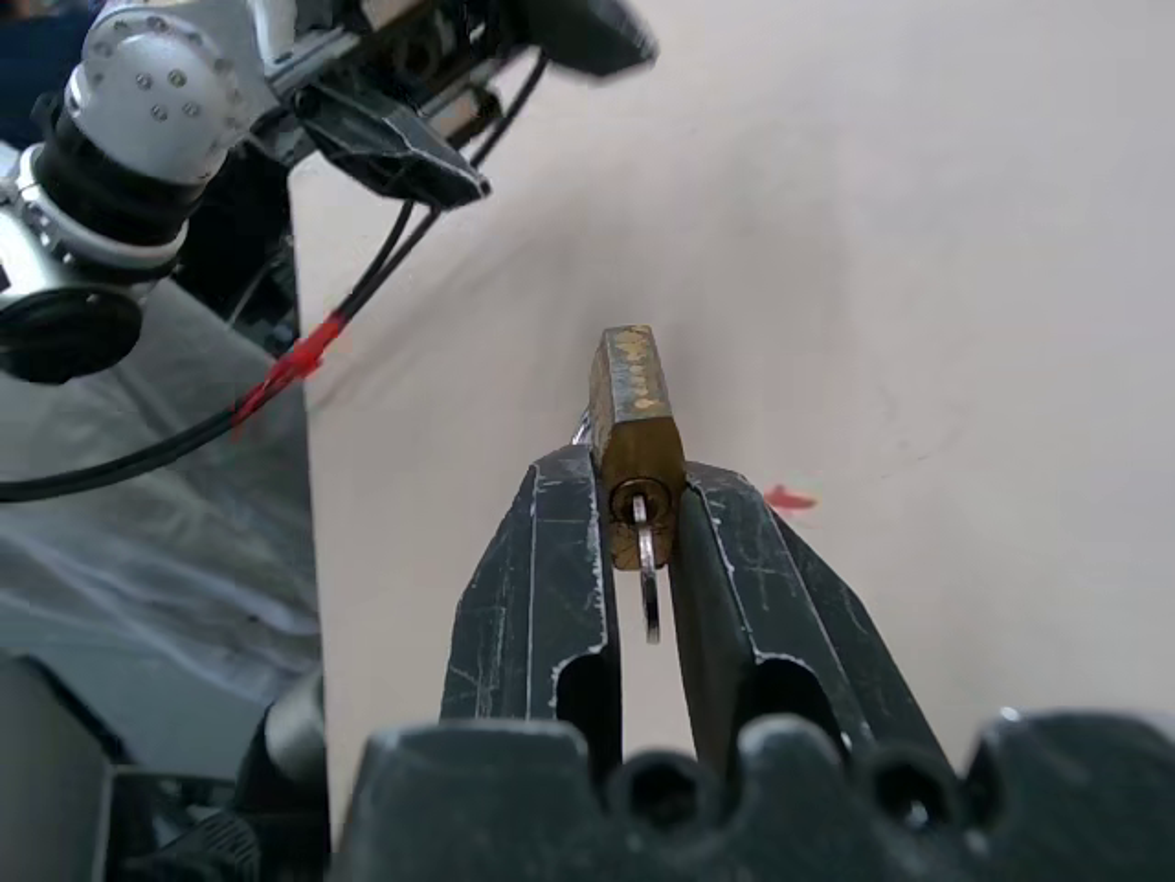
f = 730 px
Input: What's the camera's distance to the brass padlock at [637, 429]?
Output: About 8.7 centimetres.
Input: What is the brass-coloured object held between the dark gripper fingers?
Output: A padlock
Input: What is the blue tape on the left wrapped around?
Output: The tape is red, and it's around black cables.
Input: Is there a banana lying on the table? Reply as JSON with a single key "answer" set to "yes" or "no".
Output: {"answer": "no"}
